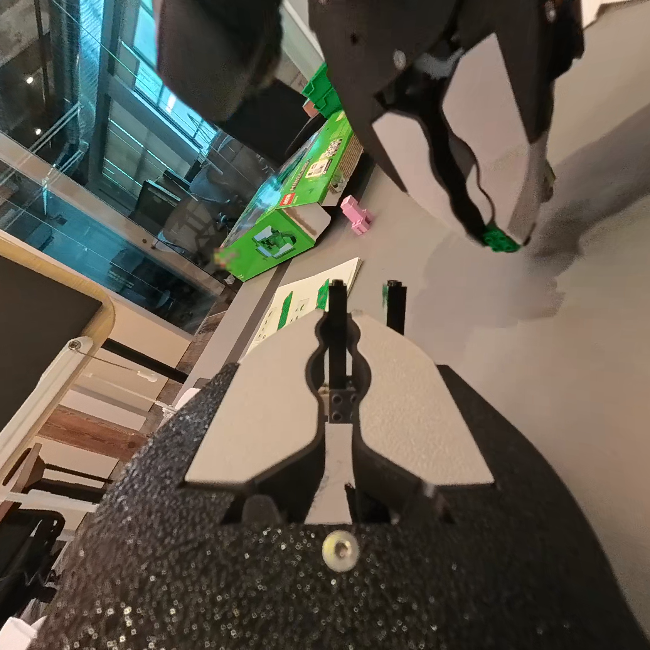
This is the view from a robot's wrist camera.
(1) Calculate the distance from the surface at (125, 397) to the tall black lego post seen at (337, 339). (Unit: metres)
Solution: 3.905 metres
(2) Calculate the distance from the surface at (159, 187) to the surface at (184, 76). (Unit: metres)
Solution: 5.716 metres
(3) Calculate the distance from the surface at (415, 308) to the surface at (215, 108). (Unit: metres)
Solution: 0.178 metres
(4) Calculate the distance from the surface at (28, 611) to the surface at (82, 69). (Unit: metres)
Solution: 5.628 metres
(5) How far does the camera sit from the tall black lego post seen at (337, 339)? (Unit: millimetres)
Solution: 131 millimetres
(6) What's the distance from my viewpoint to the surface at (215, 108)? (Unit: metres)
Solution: 0.103 metres
